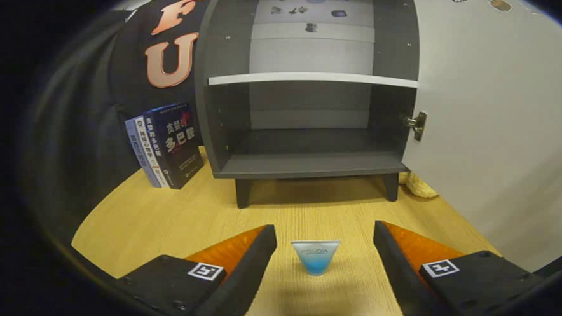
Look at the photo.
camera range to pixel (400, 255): 0.081 m
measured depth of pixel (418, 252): 0.079 m
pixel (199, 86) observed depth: 0.255 m
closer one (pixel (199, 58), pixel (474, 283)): Pixel (474, 283)
